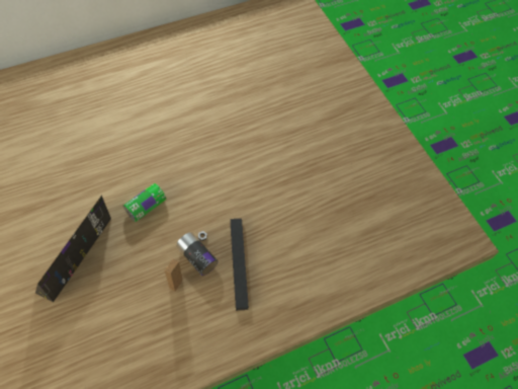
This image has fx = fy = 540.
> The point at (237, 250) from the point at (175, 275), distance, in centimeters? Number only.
11
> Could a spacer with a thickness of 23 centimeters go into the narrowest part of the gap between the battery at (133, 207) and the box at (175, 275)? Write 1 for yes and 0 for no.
0
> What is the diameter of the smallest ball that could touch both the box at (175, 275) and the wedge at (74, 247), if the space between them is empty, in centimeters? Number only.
14
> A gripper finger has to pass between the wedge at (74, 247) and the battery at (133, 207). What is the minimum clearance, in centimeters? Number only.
2
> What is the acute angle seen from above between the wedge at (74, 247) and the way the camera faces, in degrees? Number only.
21
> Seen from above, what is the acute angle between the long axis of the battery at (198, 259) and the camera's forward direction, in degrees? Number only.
46
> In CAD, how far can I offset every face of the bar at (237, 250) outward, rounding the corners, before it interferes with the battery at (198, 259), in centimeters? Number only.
2
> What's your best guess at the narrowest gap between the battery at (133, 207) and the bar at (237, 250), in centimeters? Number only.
11
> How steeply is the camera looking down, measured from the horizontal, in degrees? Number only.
59
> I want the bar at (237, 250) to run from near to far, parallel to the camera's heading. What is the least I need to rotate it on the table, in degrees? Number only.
9
